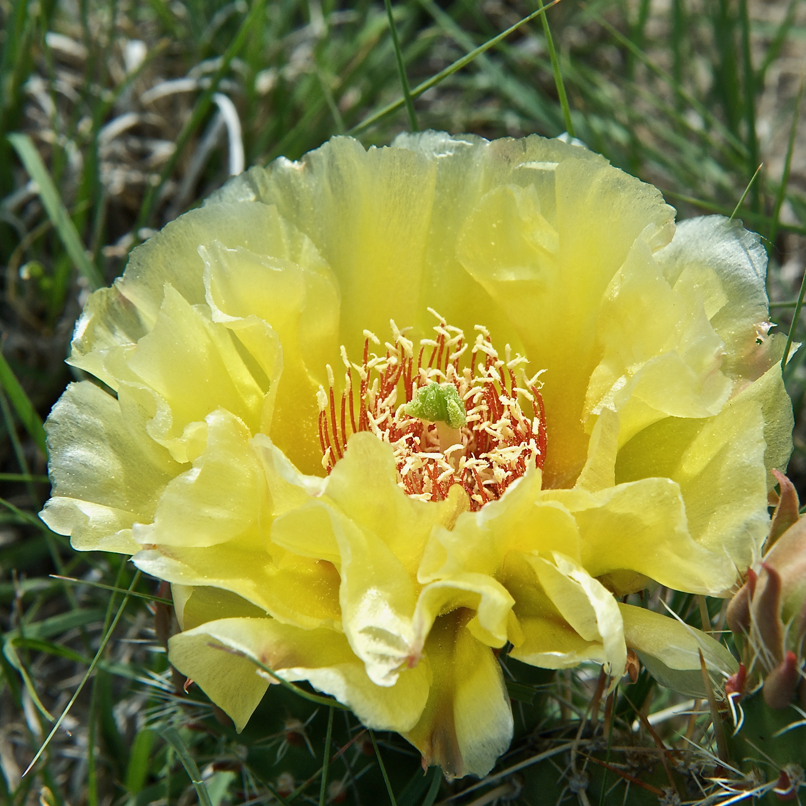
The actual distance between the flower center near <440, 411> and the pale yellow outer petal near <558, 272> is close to 20 mm.
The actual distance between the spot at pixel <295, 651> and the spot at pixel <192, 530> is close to 15 mm.
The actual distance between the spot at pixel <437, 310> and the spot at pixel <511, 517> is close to 44 mm.
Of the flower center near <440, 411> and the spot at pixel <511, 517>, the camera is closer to the spot at pixel <511, 517>.
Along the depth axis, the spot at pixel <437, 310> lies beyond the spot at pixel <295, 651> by 39 mm.
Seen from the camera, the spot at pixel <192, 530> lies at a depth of 159 mm.
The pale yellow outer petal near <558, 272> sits 182 mm from the camera.
